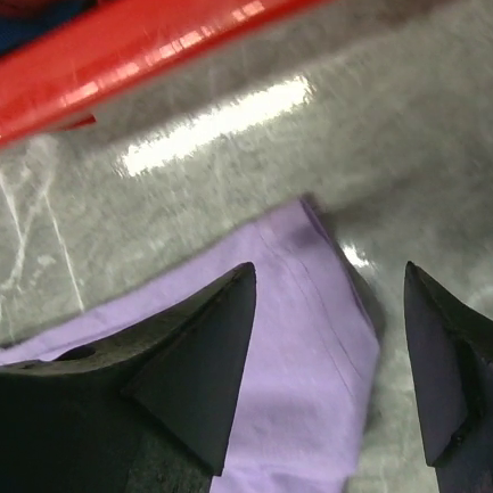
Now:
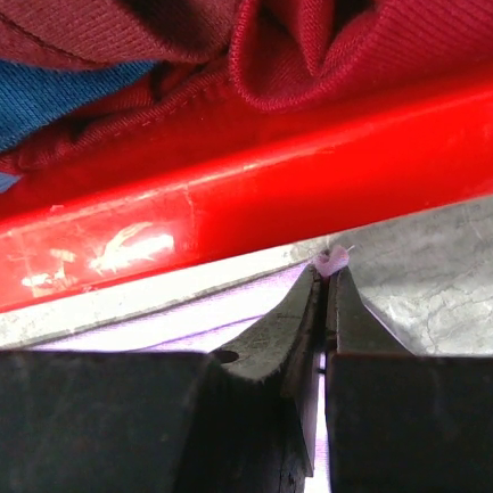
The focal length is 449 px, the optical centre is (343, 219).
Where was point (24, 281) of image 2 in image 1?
out of view
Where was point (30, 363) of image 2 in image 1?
on the gripper
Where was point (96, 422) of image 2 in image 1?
on the gripper
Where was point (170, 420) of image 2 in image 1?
on the gripper
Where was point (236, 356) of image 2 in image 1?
on the gripper
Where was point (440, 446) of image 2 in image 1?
on the gripper
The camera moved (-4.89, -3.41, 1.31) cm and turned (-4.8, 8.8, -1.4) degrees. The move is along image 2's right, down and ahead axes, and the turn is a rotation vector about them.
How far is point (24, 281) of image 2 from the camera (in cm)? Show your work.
Same point in image 1: out of view, so can't triangulate
Depth: about 6.4 cm
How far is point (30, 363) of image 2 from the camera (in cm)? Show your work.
Same point in image 1: it moves with the camera, so can't triangulate
Depth: about 3.4 cm
